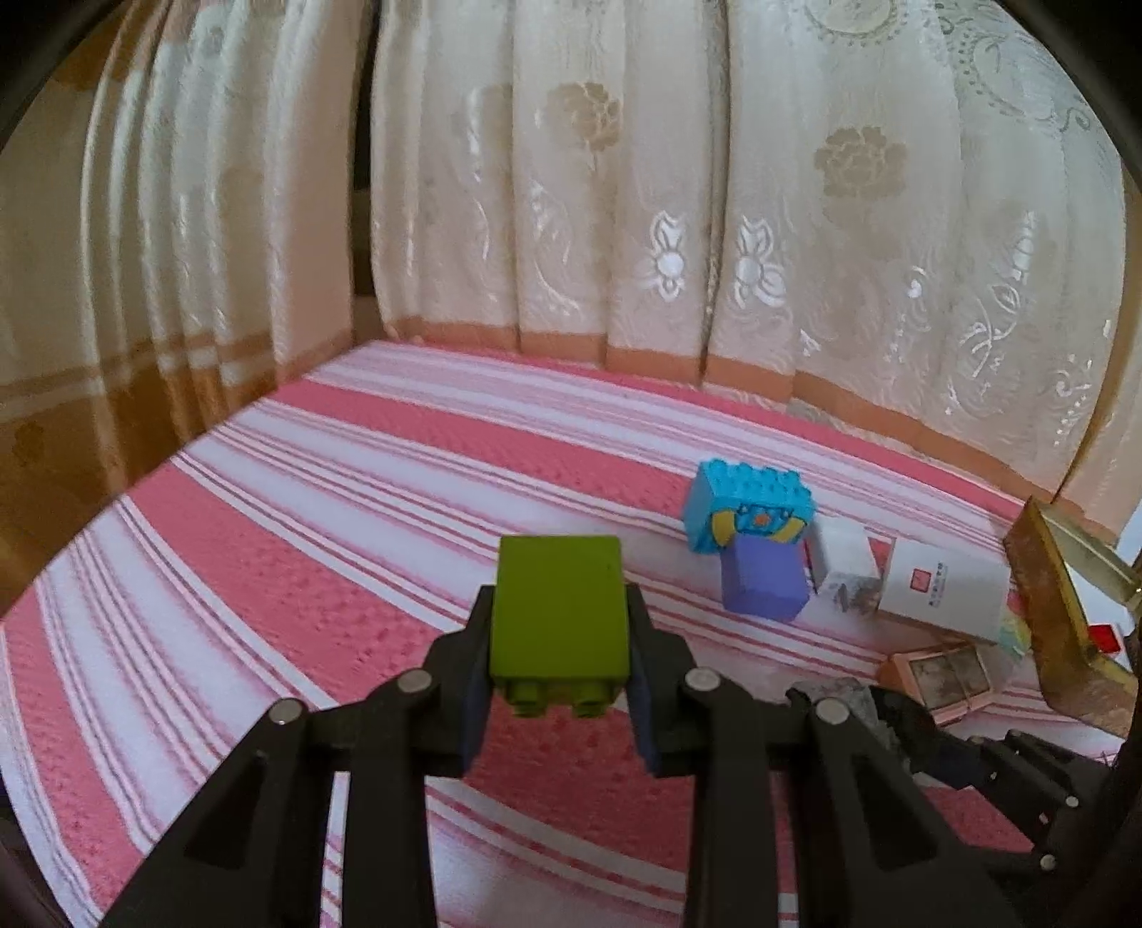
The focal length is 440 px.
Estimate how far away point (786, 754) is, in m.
0.06
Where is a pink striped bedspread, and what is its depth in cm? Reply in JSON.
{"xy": [286, 572], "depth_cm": 19.2}
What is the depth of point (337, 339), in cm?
44.7
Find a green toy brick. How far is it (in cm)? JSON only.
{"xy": [561, 607], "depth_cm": 9.8}
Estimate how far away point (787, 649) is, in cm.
17.3
